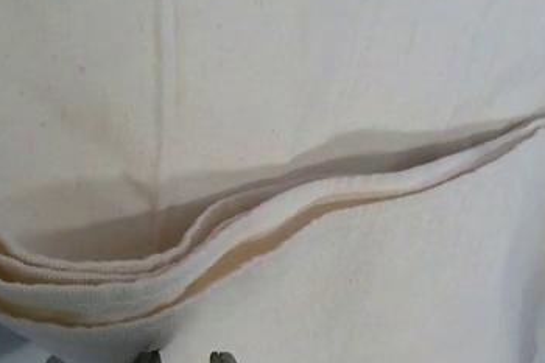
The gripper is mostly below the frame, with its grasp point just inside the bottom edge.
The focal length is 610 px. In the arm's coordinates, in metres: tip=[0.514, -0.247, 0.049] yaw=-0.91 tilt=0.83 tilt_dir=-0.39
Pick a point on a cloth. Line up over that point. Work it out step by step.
Cloth: pixel (301, 128)
Spot straight below the gripper: (160, 342)
Gap right in the image: about 0.076 m
Gap up in the image: about 0.037 m
Image right, in the arm's axes = (cos(yaw), sin(yaw)) = (cos(-0.91), sin(-0.91)) = (0.614, -0.790)
Image up, in the arm's axes = (-sin(yaw), cos(yaw)) = (0.790, 0.614)
Move = gap right * image right + gap up * image up = 0.076 * (0.614, -0.790) + 0.037 * (0.790, 0.614) = (0.076, -0.037) m
New position = tip + move = (0.514, -0.247) + (0.076, -0.037) = (0.590, -0.284) m
Distance to move = sqrt(0.076^2 + (-0.037)^2) = 0.085 m
Lined up to begin with (within 0.02 m)? 0.085 >= 0.02, so no
